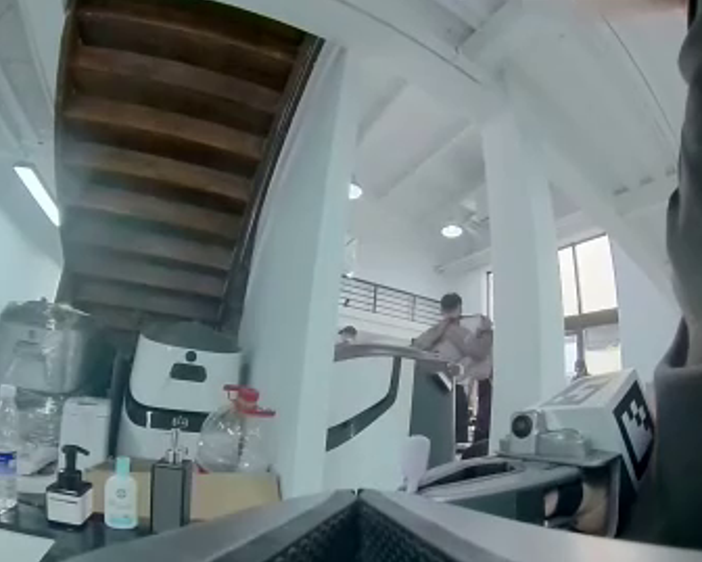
The camera sees pixel 136,182 at a depth of 1.79 m.
Between pixel 629,414 and pixel 510,101, the more distant from the lens is pixel 510,101.
The z-distance from the camera to pixel 502,122 is 1.56 m.
The z-distance from the camera to pixel 172,84 is 1.45 m.
Pixel 207,295 is at a depth of 2.29 m.
Seen from the camera, pixel 525,164 lies at a depth of 1.40 m.
